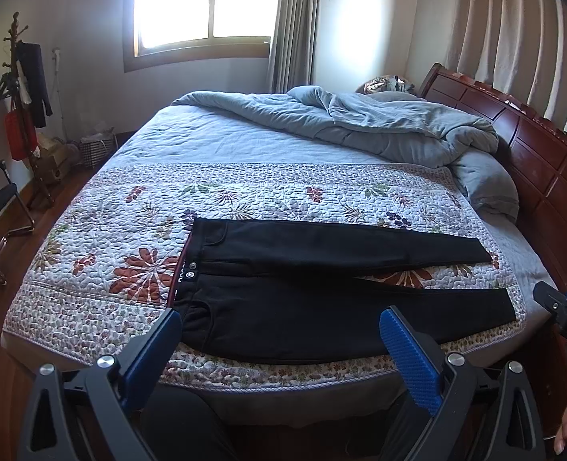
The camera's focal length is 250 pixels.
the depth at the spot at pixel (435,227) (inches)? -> about 27.5 in
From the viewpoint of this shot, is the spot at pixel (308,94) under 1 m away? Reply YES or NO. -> NO
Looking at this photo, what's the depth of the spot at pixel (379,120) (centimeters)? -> about 102.9 cm
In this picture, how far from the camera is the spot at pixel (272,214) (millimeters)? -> about 689 mm
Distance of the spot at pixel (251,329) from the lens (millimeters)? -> about 421 mm
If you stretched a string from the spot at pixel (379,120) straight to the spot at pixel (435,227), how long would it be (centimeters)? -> about 61.4 cm
